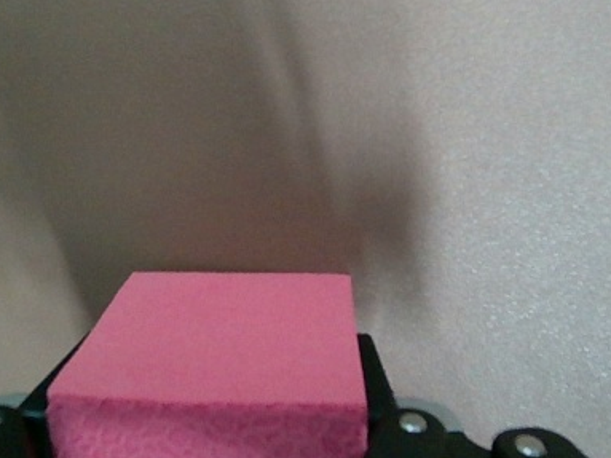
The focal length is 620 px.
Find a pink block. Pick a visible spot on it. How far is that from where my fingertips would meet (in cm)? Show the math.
Where the fingertips would meet: pixel (227, 381), depth ≈ 16.4 cm
Pink block: pixel (206, 404), depth ≈ 11.3 cm
Forward = object depth - fingertip depth = 11.3 - 16.4 = -5.1 cm
Right of the fingertips ≈ -0.1 cm
Down from the fingertips ≈ -1.5 cm
Total distance = sqrt(forward^2 + right^2 + down^2) = sqrt((-5.1)^2 + (-0.1)^2 + (-1.5)^2) = 5.3 cm
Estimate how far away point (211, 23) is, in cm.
16.0
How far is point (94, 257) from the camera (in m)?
0.18
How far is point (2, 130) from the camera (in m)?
0.17
